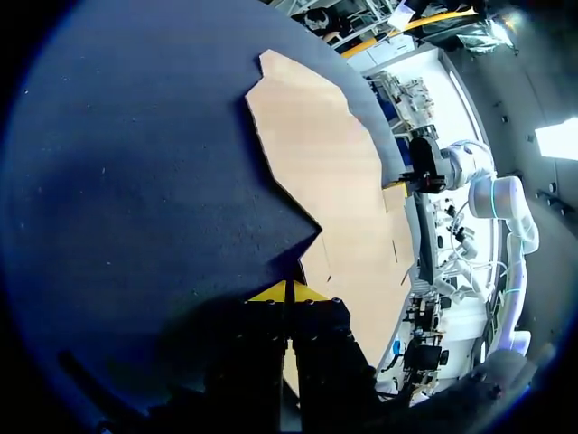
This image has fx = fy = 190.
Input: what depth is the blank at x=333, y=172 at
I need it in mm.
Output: It's 171 mm away.
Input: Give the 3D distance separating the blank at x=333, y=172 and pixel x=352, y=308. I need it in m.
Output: Estimated: 0.128 m.
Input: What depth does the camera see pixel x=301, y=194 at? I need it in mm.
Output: I'd estimate 128 mm.
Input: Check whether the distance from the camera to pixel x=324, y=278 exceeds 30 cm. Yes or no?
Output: No.
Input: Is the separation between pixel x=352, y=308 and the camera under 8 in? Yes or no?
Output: Yes.
